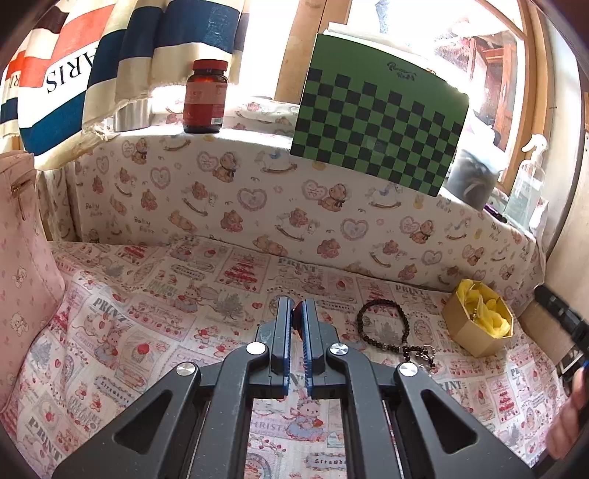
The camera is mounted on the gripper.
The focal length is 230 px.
[request] Where along the depth axis is the spot at (337, 322), counting from the camera (centimeters)? Roughly is fine. Number only.
[reply] 22
[request] Depth order question: does the spot at (347, 367) come after the spot at (360, 91) going away from the camera? True or false?
[reply] false
[request] What is the direct line distance between the spot at (185, 97) and the spot at (237, 161) (centimeters)? Roughly is fine. Number only.
[reply] 12
[request] The spot at (394, 233): more than 20 cm from the lens or not? True or false?
[reply] true
